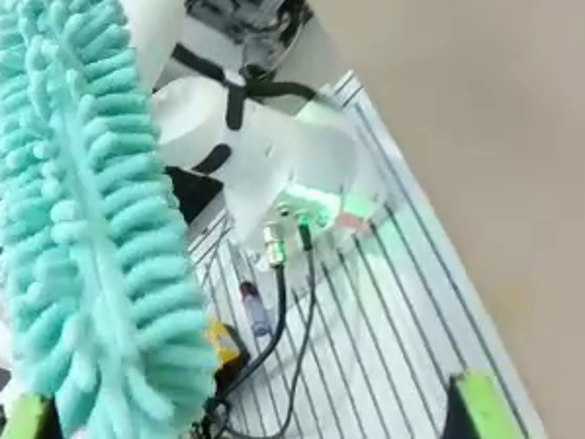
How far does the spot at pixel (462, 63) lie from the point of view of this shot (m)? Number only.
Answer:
0.629
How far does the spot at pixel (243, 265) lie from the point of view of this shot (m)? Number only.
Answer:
1.003
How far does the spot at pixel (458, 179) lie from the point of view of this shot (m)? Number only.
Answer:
0.596
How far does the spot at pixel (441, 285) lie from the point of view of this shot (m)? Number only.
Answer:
0.756
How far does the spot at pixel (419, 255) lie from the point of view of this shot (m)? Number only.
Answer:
0.790
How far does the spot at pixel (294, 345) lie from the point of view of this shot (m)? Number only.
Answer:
0.887
